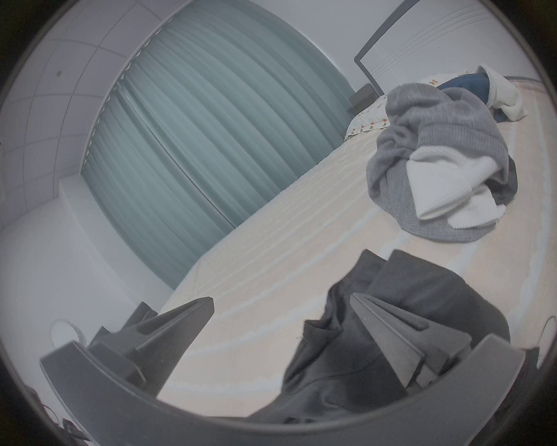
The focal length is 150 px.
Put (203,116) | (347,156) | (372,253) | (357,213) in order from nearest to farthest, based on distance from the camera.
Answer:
(372,253) < (357,213) < (347,156) < (203,116)

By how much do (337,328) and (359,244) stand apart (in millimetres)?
127

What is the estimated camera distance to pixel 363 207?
0.25m

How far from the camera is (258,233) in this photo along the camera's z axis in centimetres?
58.6

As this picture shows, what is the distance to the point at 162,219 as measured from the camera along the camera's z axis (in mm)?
1503

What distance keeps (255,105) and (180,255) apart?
1.86 m

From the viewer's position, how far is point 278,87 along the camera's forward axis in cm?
100.2

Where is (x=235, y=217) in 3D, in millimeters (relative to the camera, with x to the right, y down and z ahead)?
(-420, -57, 1467)

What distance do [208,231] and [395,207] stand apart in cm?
164.3

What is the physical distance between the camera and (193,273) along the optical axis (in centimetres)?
88.8

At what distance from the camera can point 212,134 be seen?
3.801 ft

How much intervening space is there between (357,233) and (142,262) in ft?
8.97

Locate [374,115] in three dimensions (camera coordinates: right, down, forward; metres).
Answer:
(0.463, -0.516, 0.549)

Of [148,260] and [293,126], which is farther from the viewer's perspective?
[148,260]

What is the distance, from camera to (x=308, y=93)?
1037mm

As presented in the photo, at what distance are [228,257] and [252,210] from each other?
0.86 metres

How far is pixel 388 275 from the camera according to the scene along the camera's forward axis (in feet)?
0.35

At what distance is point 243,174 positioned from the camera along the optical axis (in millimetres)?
1302

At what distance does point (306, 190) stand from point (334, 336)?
0.56 m

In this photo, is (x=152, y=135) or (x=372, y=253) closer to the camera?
(x=372, y=253)

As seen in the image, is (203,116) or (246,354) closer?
(246,354)

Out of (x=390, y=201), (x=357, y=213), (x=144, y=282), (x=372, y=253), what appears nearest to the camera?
(x=372, y=253)

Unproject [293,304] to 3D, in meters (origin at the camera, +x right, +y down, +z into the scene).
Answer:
(0.022, 0.112, 0.194)
